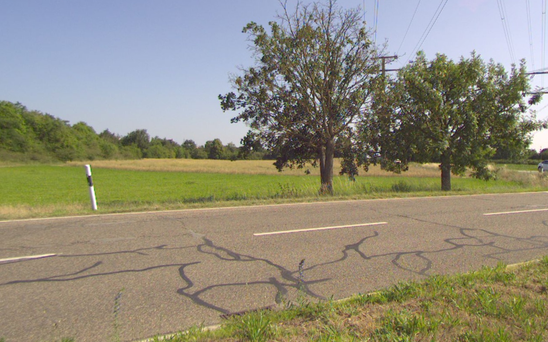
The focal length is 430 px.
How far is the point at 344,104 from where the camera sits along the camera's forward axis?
629 inches

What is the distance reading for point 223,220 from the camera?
8475 millimetres

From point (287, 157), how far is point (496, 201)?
7.08 meters

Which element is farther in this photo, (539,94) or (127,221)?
(539,94)

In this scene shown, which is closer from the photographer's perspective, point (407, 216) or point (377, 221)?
point (377, 221)

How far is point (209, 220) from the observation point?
8.48 m

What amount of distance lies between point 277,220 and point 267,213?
0.86 metres

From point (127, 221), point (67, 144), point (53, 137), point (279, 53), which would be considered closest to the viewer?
point (127, 221)

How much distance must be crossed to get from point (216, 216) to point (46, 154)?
68.8m

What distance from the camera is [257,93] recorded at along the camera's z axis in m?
16.7

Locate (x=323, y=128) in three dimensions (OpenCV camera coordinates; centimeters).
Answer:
(177, -144, 1503)

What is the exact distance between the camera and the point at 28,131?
74.0 meters

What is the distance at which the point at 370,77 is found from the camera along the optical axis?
1428cm

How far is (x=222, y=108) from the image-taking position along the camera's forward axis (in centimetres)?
1645

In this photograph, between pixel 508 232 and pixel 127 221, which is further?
pixel 127 221

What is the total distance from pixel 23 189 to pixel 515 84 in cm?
2266

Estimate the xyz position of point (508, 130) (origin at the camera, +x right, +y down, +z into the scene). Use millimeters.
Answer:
(9606, -1601, 17086)

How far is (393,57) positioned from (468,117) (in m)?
4.73

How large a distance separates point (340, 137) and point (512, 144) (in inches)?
350

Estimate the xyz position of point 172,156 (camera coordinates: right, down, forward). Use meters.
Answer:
(-15.66, -2.15, 67.95)

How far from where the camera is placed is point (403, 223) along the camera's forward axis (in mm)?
8260

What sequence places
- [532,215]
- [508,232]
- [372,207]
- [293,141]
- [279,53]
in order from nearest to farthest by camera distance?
[508,232] → [532,215] → [372,207] → [279,53] → [293,141]

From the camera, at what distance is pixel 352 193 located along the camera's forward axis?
1288 centimetres
